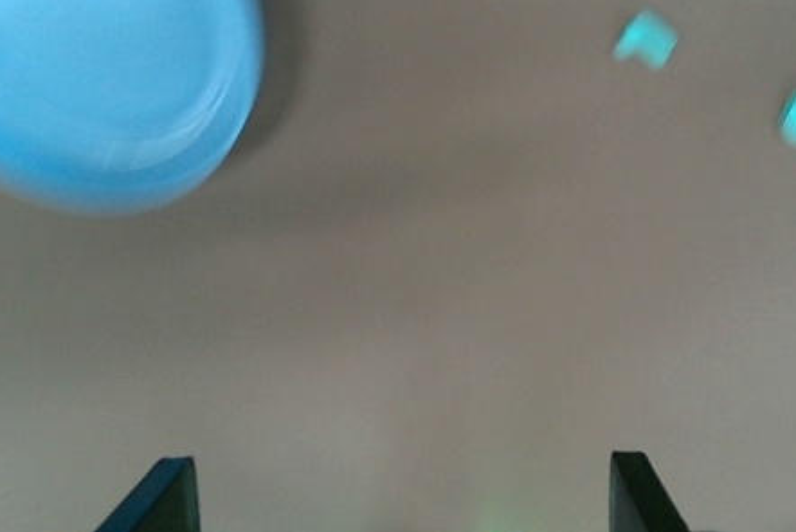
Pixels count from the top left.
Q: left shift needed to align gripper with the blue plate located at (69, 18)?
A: yes
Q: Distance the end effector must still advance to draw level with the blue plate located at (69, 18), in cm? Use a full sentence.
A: For the fingertips to be even with the blue plate located at (69, 18), the arm must advance 20.3 cm.
